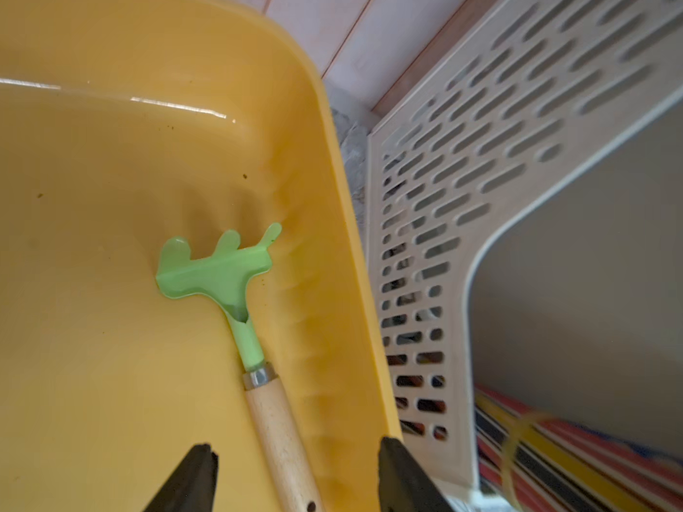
- What's the depth to the surface at [28, 33] in centimeters?
- The depth is 15.1 cm.
- Check: the hand rake near [221, 274] nearer than 9 cm to camera? True or false?
- False
- Could you tell me how far apart the hand rake near [221, 274] and the surface at [597, 3] really are in centimeters?
- I'd say 22.0 cm.
- Could you check if the surface at [109, 122] is closer to the camera than 40 cm? True or false?
- True
- The surface at [405, 181] and the surface at [36, 129]: distance in centimeters?
- It comes to 23.7 cm.
- Determine whether the surface at [597, 3] is positioned farther from the camera than the surface at [405, 181]. True or false?
- False
- Tell me the distance between the surface at [452, 346] and the surface at [109, 122]. In centimeters, please.
- Just about 23.6 cm.
- distance camera the surface at [452, 346]
In centimeters, please.
- The camera is 18.2 cm from the surface at [452, 346].
